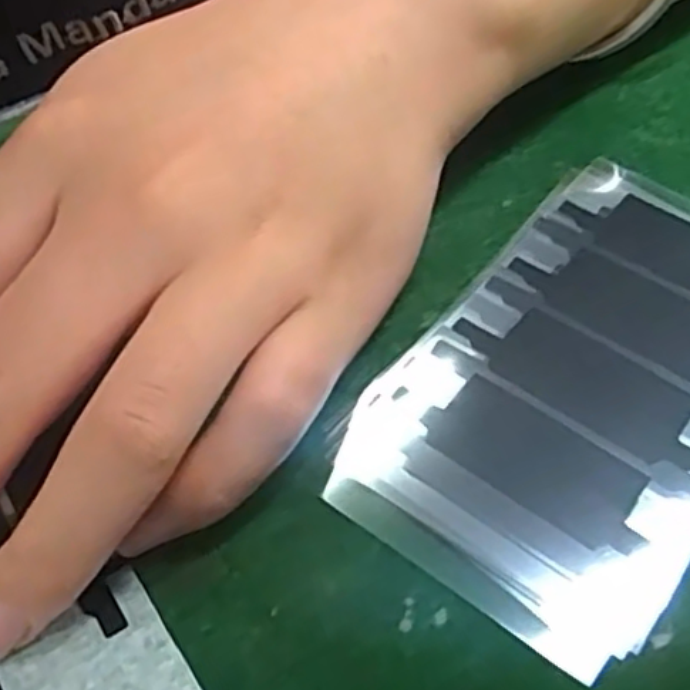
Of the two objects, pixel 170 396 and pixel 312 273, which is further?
pixel 312 273

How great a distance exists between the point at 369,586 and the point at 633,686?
45mm

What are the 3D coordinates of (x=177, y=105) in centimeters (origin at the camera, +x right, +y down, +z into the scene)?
(-2.9, -4.1, 15.1)

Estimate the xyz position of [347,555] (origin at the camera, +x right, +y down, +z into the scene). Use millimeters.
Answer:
(1, 37, 149)

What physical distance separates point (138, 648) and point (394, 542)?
0.046 meters

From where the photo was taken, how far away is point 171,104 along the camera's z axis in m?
0.151

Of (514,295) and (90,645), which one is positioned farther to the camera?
(514,295)

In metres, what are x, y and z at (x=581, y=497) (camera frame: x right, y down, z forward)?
(0.042, 0.027, 0.152)

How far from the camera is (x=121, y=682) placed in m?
0.137

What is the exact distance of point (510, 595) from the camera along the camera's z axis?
0.143 meters

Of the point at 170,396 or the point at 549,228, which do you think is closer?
the point at 170,396

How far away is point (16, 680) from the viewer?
0.137 m

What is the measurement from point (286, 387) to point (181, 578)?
3.7cm

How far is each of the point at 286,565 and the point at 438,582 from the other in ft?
0.086

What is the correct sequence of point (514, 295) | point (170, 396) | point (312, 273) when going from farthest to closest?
point (514, 295) → point (312, 273) → point (170, 396)

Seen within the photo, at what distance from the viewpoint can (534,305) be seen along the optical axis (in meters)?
0.178

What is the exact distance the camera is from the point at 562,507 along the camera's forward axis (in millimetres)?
151

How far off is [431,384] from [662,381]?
4.5 centimetres

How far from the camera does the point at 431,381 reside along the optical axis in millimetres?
168

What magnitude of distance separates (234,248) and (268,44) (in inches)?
1.67

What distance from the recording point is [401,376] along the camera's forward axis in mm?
169

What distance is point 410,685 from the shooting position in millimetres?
135

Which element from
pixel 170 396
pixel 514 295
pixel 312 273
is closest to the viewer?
pixel 170 396
